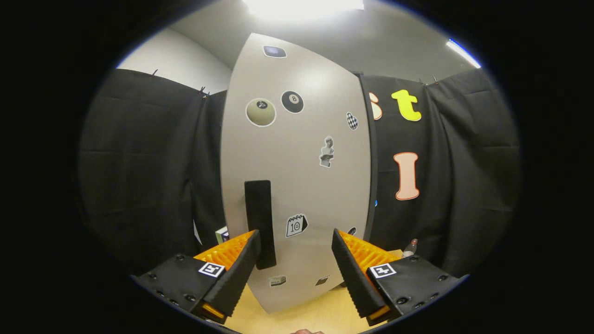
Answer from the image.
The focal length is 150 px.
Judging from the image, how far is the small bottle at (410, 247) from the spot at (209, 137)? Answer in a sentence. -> My estimate is 128.2 cm.
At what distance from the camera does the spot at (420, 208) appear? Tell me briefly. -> About 63.6 cm from the camera.
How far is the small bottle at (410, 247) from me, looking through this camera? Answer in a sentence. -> It's 43.7 cm away.
